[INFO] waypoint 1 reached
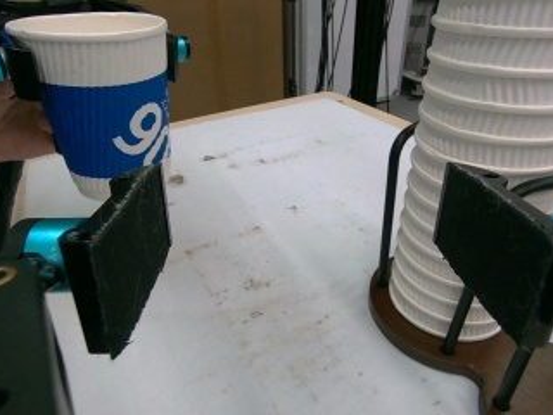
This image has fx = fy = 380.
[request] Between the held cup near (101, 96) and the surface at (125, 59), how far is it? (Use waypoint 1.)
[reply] The distance is about 0.021 m.
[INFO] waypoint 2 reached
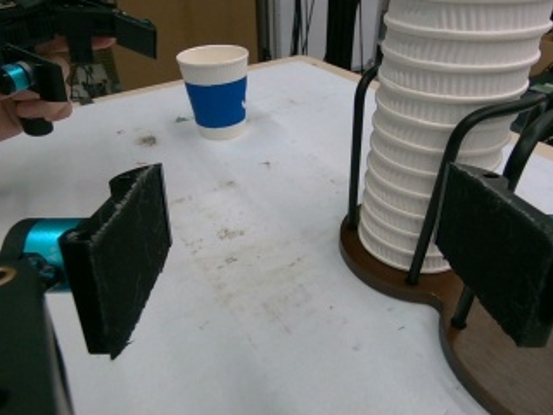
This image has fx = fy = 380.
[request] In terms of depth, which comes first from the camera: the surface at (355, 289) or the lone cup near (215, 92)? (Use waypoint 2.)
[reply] The surface at (355, 289), it seems.
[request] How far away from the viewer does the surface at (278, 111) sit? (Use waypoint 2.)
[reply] It's roughly 0.511 m from the lens.
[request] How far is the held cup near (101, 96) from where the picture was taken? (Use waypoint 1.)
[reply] I'd estimate 0.176 m.
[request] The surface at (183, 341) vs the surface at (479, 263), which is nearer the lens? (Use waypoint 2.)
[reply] That's the surface at (479, 263).
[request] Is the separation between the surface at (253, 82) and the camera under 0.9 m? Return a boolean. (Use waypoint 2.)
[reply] True
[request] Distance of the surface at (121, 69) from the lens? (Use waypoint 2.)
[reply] Estimated at 1.748 m.
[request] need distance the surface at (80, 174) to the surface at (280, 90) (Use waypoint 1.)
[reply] roughly 2.005 m
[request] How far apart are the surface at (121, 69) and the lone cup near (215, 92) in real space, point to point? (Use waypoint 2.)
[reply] I get 1.584 m.
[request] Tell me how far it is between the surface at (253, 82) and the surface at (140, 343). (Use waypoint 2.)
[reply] Close to 0.480 m.
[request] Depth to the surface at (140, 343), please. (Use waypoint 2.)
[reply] I'd estimate 0.227 m.
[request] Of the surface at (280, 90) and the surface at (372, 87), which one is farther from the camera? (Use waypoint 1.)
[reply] The surface at (280, 90) is more distant.
